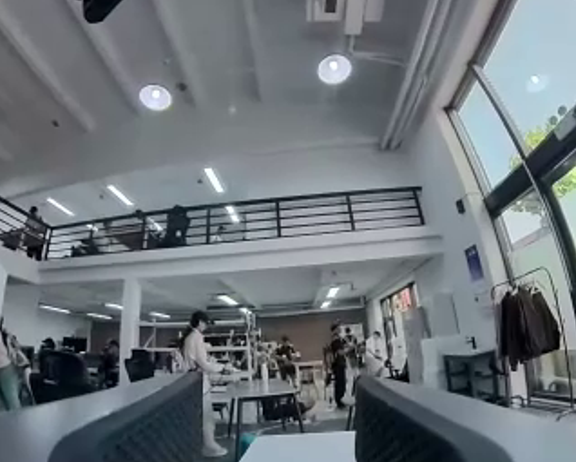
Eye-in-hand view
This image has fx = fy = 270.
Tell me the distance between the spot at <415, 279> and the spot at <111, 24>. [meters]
That's roughly 7.757 m.
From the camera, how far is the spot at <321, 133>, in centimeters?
549.0 cm or so.
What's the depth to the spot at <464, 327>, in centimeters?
Its depth is about 364.2 cm.
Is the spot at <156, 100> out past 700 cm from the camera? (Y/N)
N
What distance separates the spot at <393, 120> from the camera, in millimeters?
Looks like 4697 mm.
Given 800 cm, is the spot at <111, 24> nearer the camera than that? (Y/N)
Y
